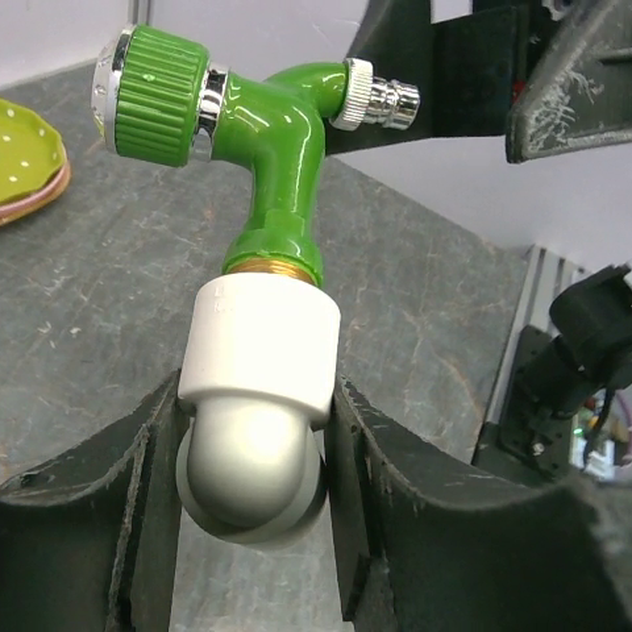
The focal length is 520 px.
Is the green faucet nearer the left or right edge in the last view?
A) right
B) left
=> B
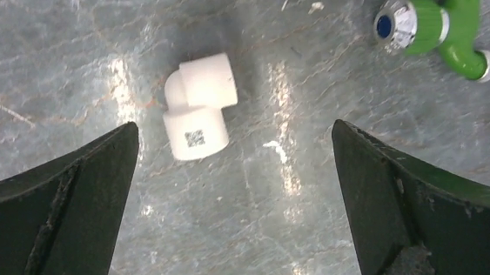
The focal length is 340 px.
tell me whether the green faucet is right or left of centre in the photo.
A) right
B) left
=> A
